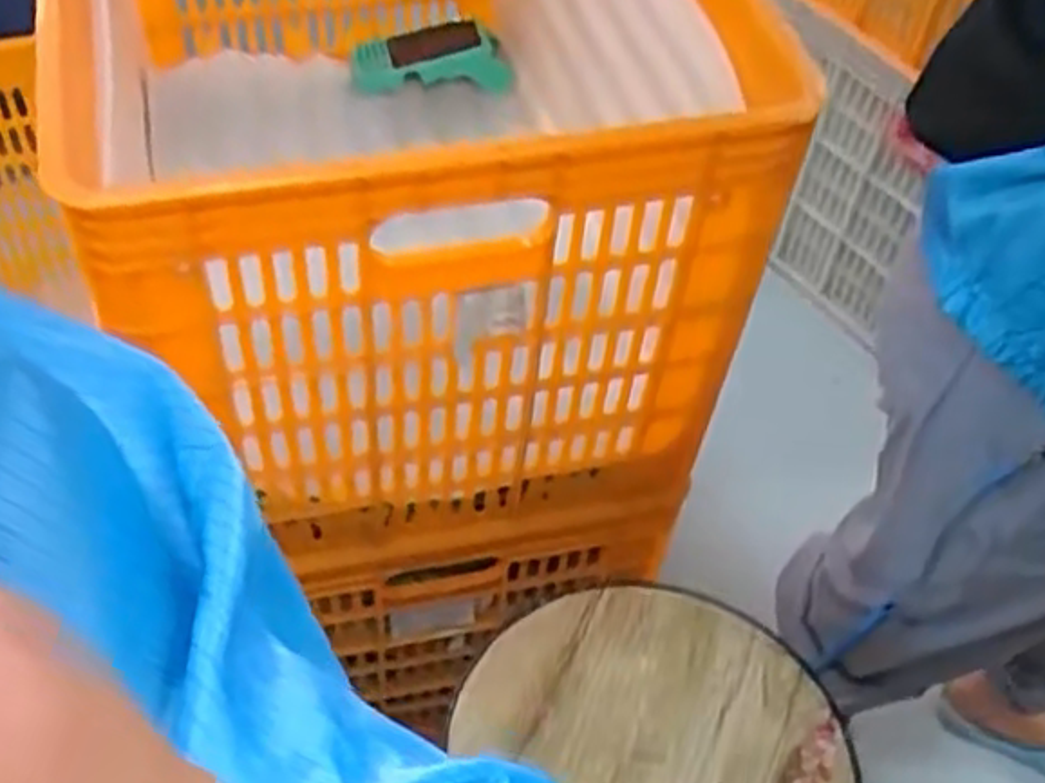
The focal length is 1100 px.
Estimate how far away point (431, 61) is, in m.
1.191
